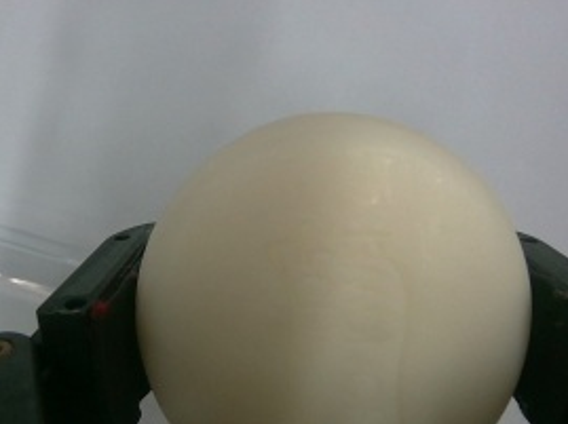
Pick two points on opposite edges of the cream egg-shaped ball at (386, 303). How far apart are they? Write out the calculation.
True size ~ 6.5 cm
Opposite edges: (138, 303), (528, 303)
Size in pixels = 528 - 138 = 390 px
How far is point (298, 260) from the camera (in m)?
0.07
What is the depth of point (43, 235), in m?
0.16
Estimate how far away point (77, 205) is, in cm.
15.8
